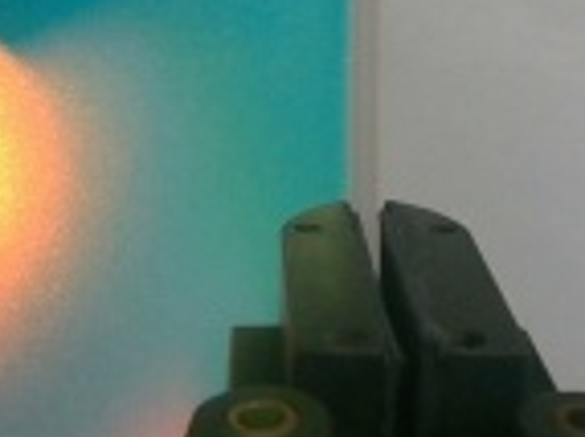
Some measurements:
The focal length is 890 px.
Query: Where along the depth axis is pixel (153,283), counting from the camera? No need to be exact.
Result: Somewhere near 0.11 metres.
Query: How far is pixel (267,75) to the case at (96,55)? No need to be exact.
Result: They're about 0.02 metres apart.
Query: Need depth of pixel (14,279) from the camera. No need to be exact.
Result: Maybe 0.11 metres.
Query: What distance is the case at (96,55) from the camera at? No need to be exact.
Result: Roughly 0.11 metres from the viewpoint.
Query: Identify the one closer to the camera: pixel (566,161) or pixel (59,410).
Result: Should be pixel (59,410).
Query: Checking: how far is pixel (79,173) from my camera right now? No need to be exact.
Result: 0.11 metres, roughly.
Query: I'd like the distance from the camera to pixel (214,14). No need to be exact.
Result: Looks like 0.11 metres.
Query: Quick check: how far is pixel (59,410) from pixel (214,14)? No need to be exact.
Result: Approximately 0.05 metres.
